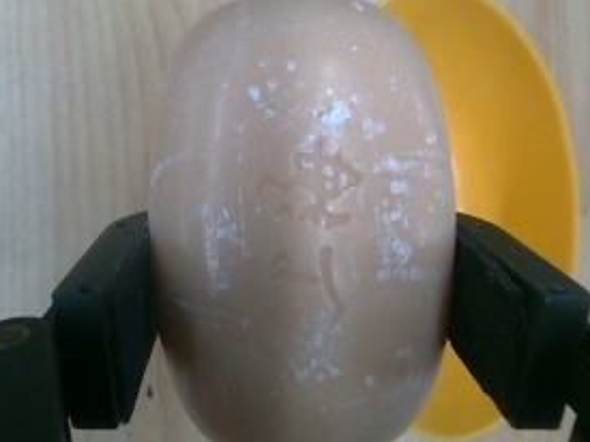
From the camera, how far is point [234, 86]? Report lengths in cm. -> 7.3 cm
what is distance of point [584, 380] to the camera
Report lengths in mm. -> 70 mm
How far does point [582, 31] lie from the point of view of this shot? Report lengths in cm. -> 20.0 cm
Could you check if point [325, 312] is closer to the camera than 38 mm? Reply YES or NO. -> NO
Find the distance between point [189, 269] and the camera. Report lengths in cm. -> 7.6 cm
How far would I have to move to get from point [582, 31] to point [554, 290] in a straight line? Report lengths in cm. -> 17.6 cm
